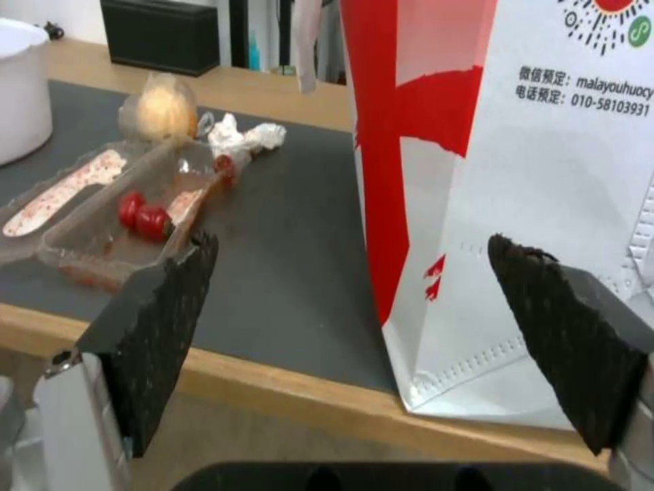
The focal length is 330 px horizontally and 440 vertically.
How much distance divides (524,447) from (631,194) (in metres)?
0.14

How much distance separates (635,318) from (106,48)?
103.5 centimetres

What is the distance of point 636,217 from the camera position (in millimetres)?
159

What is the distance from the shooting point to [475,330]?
0.20 meters

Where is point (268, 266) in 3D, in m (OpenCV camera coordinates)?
(-0.055, 0.015, 0.311)

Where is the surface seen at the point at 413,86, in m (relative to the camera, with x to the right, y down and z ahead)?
(0.045, -0.062, 0.172)

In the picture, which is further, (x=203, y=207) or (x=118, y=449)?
(x=203, y=207)

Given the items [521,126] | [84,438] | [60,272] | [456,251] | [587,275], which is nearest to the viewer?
[84,438]

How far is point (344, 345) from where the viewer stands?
0.26 meters

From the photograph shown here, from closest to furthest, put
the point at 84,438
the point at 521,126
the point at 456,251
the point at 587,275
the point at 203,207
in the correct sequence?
the point at 84,438
the point at 587,275
the point at 521,126
the point at 456,251
the point at 203,207

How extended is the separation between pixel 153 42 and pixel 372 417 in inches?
29.88

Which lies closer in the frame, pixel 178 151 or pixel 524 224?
pixel 524 224

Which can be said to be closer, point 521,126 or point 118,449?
point 118,449

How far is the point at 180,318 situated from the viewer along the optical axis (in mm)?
96

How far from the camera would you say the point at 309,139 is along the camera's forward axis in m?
0.52

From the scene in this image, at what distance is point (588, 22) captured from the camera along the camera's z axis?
0.14m

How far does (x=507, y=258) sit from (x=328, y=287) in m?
0.20

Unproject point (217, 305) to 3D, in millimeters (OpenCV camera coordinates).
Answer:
(-90, 37, 273)

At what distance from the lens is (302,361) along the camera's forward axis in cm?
24.7

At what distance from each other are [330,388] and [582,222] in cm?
16.7

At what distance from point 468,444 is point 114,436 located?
22.3 centimetres

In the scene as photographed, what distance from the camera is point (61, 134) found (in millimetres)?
442

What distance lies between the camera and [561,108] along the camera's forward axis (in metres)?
0.15
